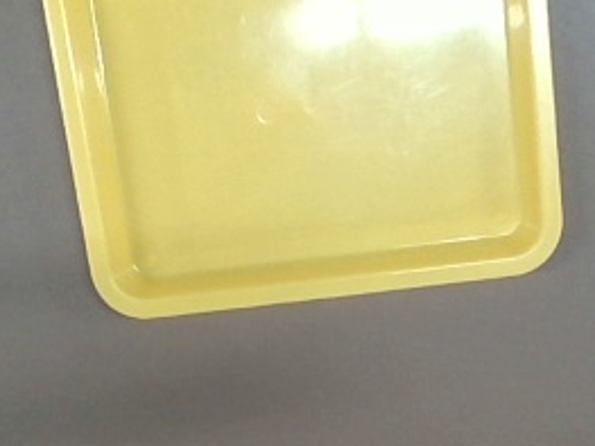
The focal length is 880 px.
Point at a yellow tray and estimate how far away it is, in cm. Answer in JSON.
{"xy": [306, 87], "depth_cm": 61.7}
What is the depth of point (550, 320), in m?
0.648
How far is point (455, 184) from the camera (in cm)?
63.0
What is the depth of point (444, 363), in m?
0.655
